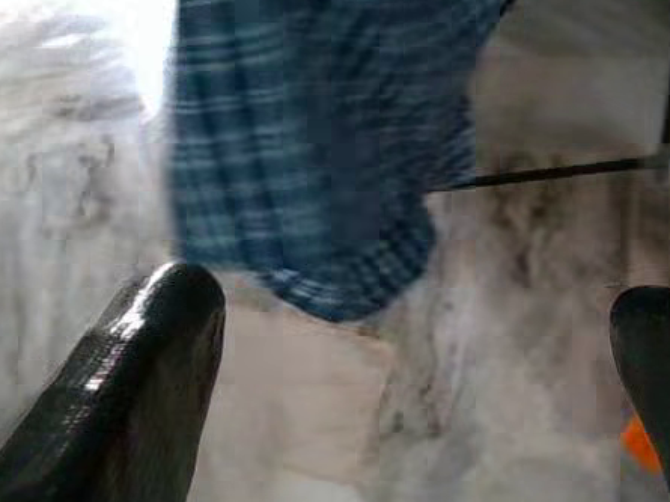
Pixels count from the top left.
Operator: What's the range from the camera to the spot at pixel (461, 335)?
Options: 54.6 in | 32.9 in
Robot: 32.9 in
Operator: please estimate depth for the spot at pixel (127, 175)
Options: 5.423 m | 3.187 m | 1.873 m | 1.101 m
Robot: 1.101 m
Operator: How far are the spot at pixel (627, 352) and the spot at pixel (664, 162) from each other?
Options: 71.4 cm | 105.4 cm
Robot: 105.4 cm
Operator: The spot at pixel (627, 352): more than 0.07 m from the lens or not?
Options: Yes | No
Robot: Yes
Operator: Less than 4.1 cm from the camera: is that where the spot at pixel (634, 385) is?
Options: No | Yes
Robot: No
